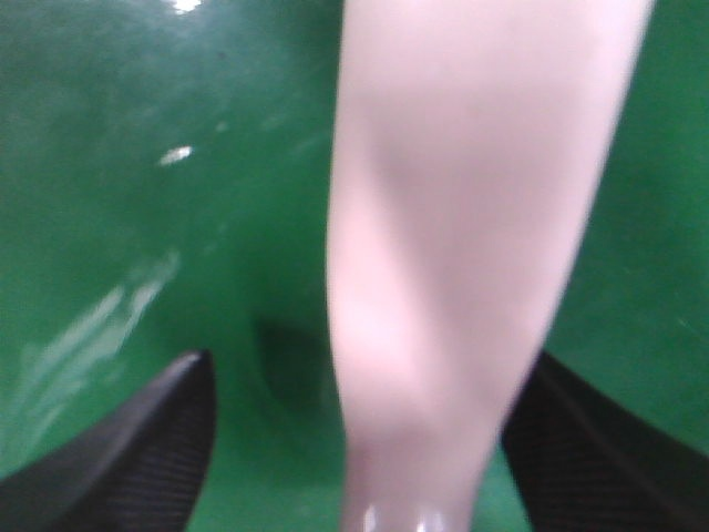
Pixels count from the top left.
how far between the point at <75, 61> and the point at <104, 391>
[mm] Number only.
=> 95
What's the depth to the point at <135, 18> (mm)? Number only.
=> 123
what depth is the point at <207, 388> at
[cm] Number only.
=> 11.6
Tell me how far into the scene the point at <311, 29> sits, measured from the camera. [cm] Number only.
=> 12.5
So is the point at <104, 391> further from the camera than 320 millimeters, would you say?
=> no
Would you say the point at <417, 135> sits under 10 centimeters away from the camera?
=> yes
